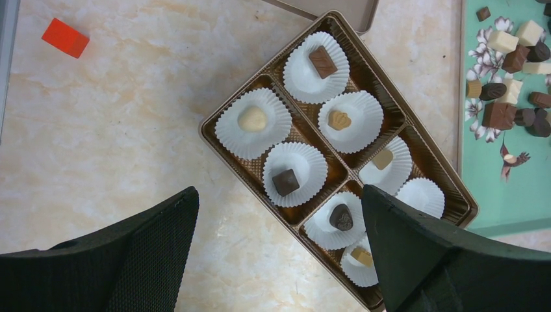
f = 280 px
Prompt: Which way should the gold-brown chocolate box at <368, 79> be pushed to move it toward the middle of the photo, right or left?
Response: Left

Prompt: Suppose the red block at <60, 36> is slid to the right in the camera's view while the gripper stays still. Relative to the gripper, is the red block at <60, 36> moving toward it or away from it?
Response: Toward it

